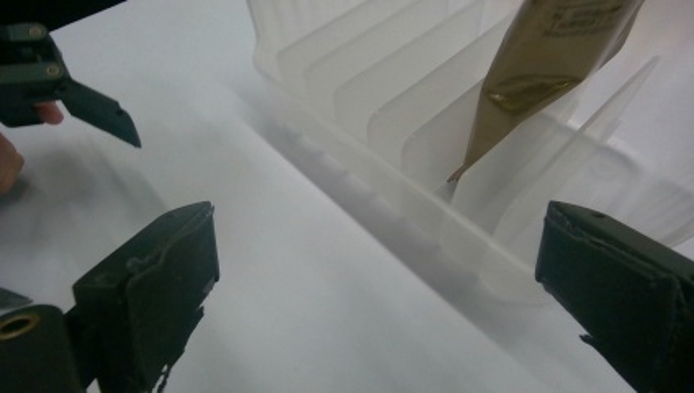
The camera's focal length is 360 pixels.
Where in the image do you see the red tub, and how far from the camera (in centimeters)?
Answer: Red tub not visible
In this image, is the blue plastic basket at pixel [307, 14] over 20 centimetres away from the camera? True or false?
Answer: No blue plastic basket visible
